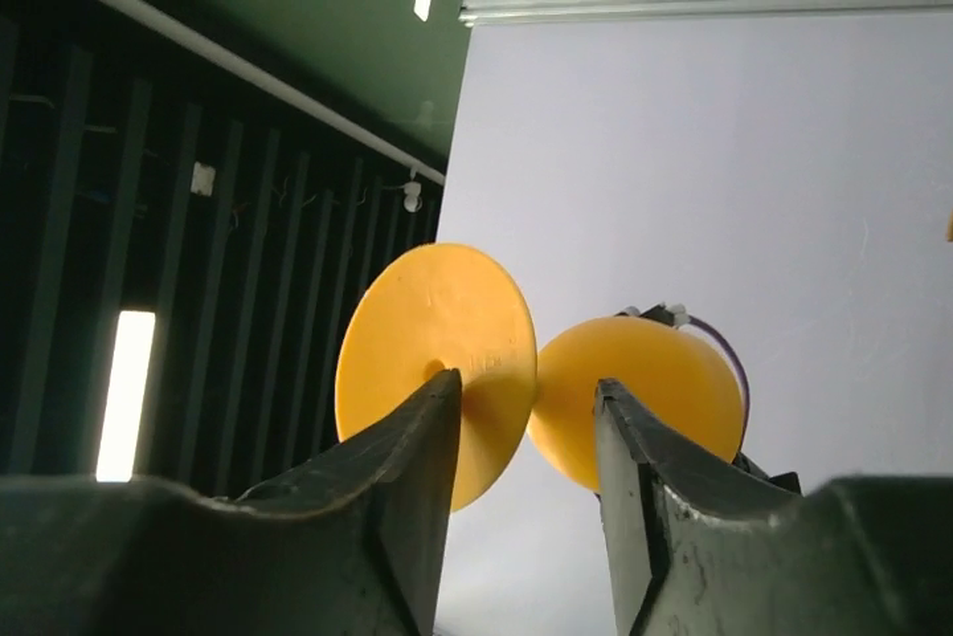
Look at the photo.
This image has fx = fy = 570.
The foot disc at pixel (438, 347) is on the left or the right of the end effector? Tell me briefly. Should be left.
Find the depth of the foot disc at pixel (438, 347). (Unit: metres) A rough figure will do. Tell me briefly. 0.16 metres.
